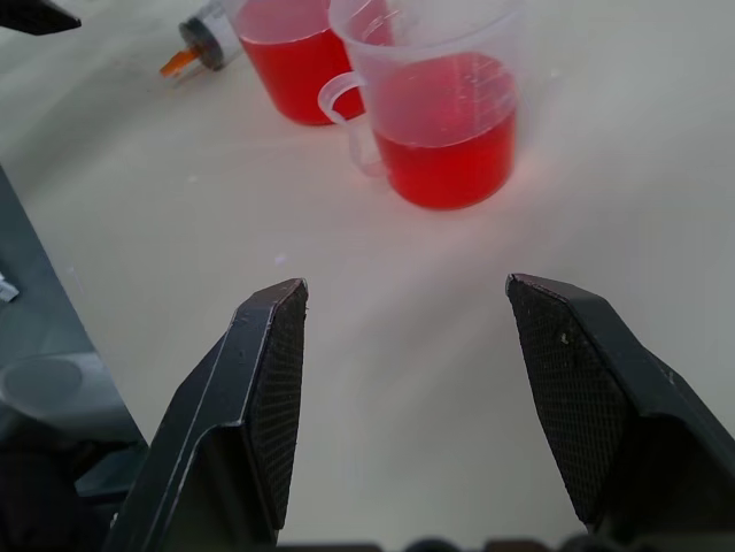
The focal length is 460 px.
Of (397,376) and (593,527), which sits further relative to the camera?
(397,376)

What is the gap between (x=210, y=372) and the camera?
2.61 inches

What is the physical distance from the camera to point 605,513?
0.067m

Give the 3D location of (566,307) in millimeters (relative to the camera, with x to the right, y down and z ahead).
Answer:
(34, 5, 75)

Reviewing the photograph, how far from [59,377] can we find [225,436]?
1.825 ft

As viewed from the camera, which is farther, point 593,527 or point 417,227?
point 417,227

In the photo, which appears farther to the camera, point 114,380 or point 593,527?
point 114,380

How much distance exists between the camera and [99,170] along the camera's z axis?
0.314 metres

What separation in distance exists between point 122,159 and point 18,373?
0.340m

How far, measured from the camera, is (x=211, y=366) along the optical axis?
0.067 metres

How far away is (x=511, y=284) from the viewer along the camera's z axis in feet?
0.333

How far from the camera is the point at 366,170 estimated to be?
0.249m

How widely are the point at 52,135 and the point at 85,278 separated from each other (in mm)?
167

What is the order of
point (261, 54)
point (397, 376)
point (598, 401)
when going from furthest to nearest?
point (261, 54) → point (397, 376) → point (598, 401)

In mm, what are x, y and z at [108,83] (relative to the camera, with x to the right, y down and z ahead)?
(-211, -160, 374)

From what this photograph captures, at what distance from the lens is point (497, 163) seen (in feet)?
0.700

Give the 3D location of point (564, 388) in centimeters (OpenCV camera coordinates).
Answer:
(3.3, 1.9, 7.5)

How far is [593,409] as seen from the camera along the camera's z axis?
0.067 metres

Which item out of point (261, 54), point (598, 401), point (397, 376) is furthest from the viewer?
point (261, 54)

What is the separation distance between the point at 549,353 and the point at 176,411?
0.202 ft

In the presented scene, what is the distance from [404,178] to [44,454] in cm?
49.9

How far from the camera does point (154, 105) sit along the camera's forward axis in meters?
0.338

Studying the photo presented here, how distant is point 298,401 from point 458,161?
0.506 feet
